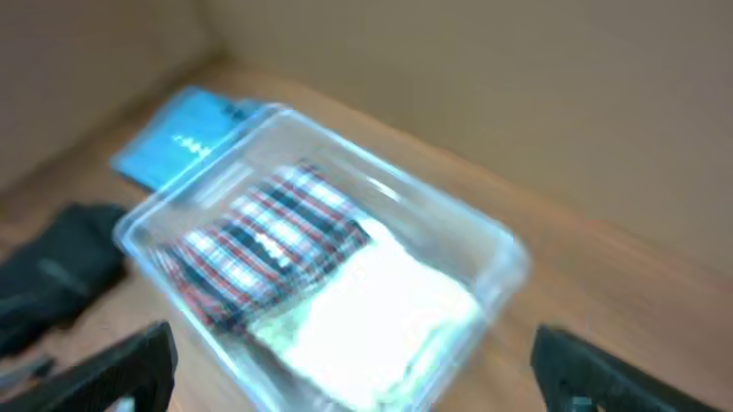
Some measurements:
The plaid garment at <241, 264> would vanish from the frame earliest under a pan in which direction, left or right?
Right

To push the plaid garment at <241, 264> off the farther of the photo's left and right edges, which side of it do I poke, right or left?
Left

